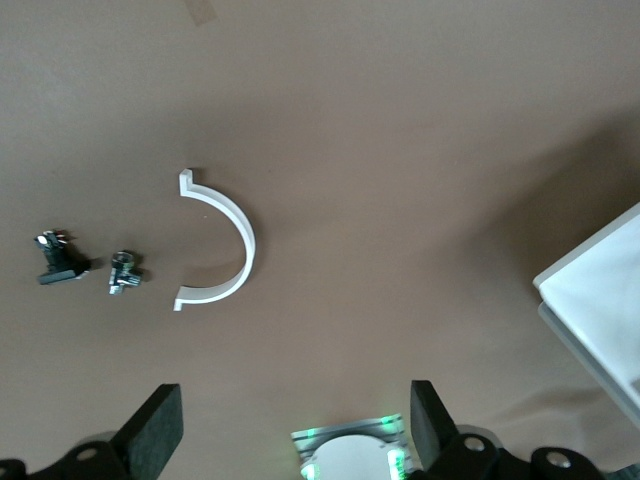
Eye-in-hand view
Is the spot at column 601, row 153 nearer than 100 cm to the camera or not? Return a boolean.
True

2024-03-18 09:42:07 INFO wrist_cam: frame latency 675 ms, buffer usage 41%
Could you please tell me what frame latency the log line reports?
The log line reports a frame latency of 675 ms.

State how much farther from the camera the spot at column 462, row 178 is than the spot at column 201, row 48. Measure in cm. Round it.
It's 7 cm deeper.

Depth reading at the spot at column 217, row 395 in cm? Round it.
It's 62 cm away.

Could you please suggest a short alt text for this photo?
Wrist-camera view of small parts on a plain surface

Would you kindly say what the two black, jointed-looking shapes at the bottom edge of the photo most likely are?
The gripper's fingers

Does the camera see the white curved bracket at column 249, row 241 from a shorter distance than the spot at column 250, row 18? Return a boolean.
False

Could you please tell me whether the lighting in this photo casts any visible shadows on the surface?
Yes, soft shadows are visible, including a broad dark one at the right.

